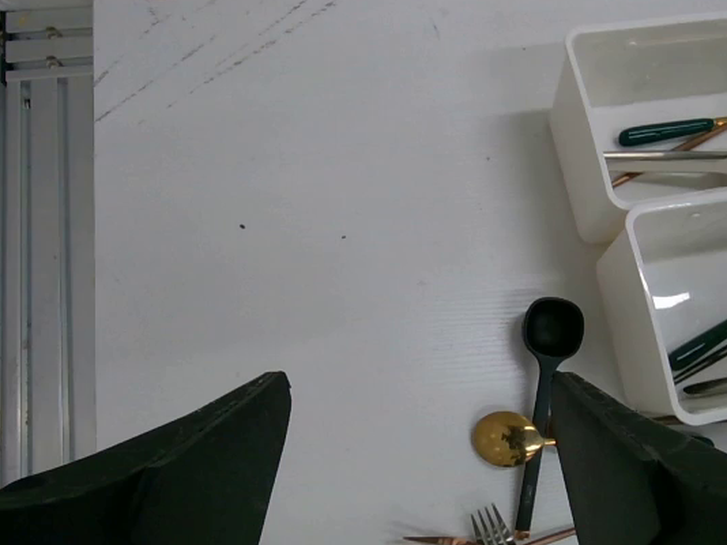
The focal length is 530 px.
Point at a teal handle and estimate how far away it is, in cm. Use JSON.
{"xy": [643, 134], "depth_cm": 44.8}
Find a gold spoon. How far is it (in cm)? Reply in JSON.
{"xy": [507, 439], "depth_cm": 39.1}
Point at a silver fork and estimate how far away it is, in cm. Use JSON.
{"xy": [494, 536], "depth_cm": 38.1}
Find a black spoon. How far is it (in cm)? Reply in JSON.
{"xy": [552, 330], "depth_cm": 40.3}
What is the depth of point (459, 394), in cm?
40.5
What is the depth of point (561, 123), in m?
0.42
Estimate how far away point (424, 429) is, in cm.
39.8
